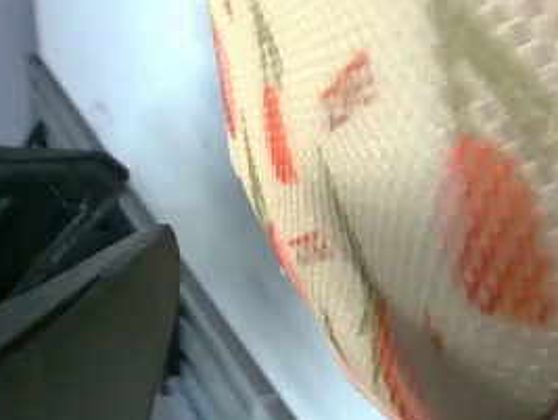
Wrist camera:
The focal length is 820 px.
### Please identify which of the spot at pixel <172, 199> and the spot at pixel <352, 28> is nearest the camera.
The spot at pixel <352, 28>

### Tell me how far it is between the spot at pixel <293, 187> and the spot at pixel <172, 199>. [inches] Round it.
Approx. 12 inches

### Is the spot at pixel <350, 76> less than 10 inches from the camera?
Yes

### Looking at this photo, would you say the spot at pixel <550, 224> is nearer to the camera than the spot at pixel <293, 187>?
Yes

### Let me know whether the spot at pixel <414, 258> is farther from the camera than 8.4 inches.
No

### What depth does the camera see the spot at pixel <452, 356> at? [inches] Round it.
Approx. 4 inches

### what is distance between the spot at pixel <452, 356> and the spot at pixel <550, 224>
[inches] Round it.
Approx. 1 inch

